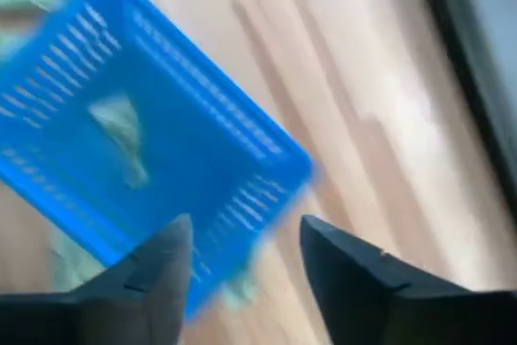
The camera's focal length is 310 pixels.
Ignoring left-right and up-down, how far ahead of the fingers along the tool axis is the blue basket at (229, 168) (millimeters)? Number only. 105
